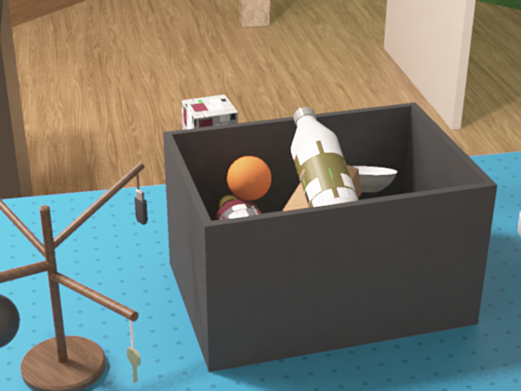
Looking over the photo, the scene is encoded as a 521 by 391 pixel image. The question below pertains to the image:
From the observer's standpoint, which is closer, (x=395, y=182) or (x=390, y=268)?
(x=390, y=268)

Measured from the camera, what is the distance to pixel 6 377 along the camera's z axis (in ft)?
4.134

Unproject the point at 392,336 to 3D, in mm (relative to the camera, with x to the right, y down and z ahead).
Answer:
(178, 190, 1328)

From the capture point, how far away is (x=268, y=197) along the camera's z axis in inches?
57.71

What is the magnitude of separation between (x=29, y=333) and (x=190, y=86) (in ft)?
8.691

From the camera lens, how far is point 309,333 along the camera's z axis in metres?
1.285

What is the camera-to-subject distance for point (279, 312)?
4.115ft

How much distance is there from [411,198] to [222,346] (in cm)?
30.3

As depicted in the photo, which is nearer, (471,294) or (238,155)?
(471,294)

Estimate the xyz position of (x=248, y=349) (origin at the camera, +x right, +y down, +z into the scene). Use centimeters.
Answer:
(-1.5, 19.7, 127.0)

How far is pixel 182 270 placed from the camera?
136.9 cm

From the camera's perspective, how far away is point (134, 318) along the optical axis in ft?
3.576

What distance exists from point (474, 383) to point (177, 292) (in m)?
0.438

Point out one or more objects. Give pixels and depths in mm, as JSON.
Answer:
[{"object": "key", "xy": [134, 361], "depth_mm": 1119}]

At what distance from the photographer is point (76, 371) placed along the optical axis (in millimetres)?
1250

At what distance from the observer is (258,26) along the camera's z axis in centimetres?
449.9

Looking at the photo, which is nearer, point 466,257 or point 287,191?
point 466,257

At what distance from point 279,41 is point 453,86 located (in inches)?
41.62
